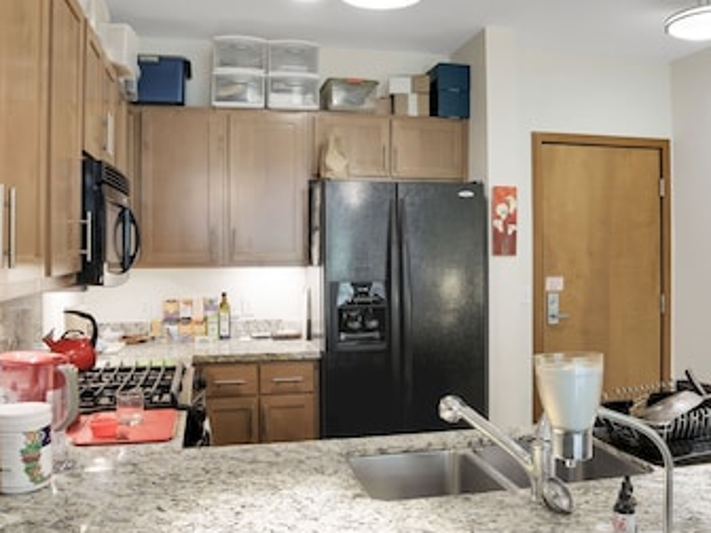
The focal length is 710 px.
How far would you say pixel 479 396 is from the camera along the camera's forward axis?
3.73m

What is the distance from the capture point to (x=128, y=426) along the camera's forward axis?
2.06m

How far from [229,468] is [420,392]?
6.75ft

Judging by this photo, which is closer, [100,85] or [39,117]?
[39,117]

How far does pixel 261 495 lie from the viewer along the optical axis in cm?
152

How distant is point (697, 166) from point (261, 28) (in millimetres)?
2698

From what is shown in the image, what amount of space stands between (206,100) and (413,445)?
2.90m

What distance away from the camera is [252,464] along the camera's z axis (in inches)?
67.9

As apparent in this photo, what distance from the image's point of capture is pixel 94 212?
93.6 inches

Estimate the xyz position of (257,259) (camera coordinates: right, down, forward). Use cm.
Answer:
(-54, -5, 403)

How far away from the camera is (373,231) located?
3.63 m

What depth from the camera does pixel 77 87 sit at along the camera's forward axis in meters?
2.29

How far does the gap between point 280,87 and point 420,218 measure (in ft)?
3.73

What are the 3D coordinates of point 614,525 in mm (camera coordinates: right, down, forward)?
(467, 463, 1251)

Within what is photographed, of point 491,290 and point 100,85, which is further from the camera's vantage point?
point 491,290

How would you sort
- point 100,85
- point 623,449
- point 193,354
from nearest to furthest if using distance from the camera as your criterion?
1. point 623,449
2. point 100,85
3. point 193,354

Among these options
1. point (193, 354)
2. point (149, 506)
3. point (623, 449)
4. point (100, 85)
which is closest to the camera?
point (149, 506)

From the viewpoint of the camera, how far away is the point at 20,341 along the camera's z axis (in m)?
2.80

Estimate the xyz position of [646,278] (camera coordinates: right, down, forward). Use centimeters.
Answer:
(186, 7, 435)

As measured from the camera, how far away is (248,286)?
14.0 ft

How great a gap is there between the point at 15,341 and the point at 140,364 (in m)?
0.54

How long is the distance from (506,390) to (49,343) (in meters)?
2.38

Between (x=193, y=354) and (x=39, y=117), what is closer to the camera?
(x=39, y=117)
